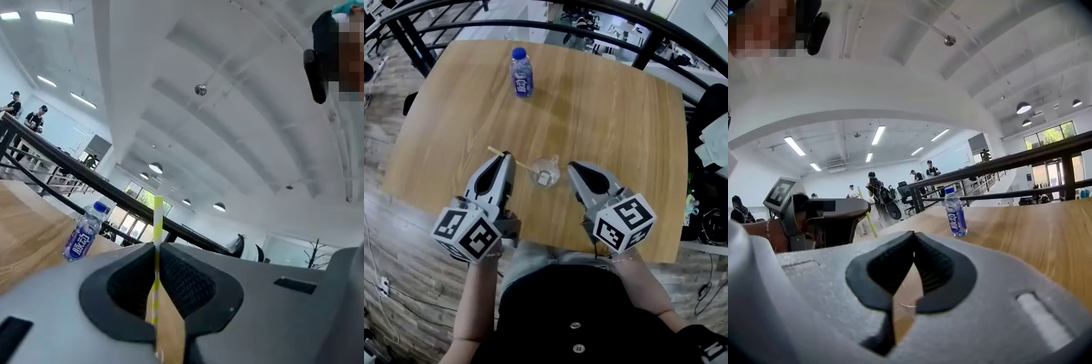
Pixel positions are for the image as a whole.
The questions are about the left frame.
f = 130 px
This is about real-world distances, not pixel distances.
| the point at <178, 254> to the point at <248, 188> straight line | 6.06 metres. |
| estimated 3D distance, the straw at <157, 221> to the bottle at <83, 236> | 0.34 metres. |
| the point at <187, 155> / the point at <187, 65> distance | 3.26 metres. |
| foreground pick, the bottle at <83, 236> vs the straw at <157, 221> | The straw. |
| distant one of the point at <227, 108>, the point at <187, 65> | The point at <227, 108>. |
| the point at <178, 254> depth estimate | 0.09 metres. |
